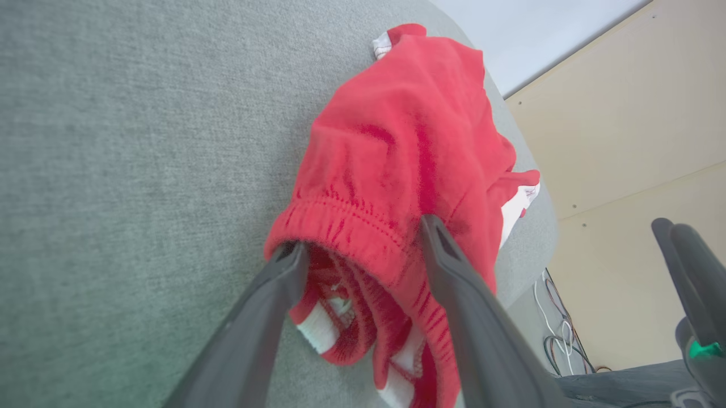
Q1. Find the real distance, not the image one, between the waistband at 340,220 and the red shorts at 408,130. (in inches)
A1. 2.2

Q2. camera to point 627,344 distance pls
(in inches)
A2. 41.3

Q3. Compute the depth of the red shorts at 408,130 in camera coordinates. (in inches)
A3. 5.0

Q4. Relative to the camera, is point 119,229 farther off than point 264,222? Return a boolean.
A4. False

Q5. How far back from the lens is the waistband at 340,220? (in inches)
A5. 4.0

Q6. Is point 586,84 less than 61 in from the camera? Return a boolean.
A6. True

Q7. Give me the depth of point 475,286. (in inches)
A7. 2.9

